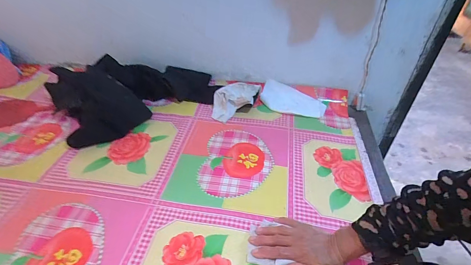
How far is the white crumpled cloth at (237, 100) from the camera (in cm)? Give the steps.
Edges: (211, 116), (260, 85)
Physical size ~ 18.2 cm
Size in pixels = sqrt((260 - 211)**2 + (116 - 85)**2) = 58 px
Focal length ~ 260 px
Distance from the camera = focal length * physical size / size in pixels = 260 * 18.2 / 58 = 81.6 cm
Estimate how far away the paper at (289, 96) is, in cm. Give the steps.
Edges: (261, 91), (323, 115)
Physical size ~ 21.4 cm
Size in pixels = sqrt((323 - 261)**2 + (115 - 91)**2) = 66 px
Distance from the camera = focal length * physical size / size in pixels = 260 * 21.4 / 66 = 84.3 cm
